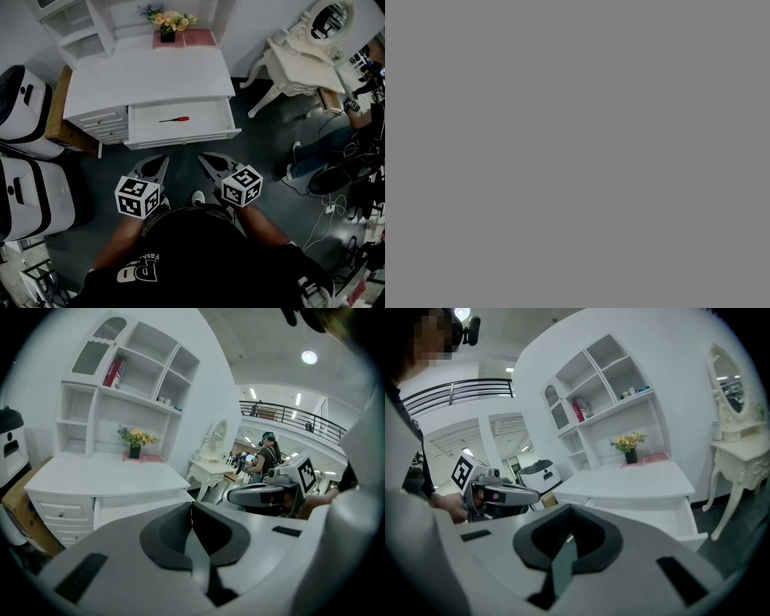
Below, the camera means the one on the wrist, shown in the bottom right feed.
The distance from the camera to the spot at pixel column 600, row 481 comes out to 711 millimetres.
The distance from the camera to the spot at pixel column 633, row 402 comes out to 595 millimetres.
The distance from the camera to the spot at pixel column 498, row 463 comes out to 1425 millimetres.
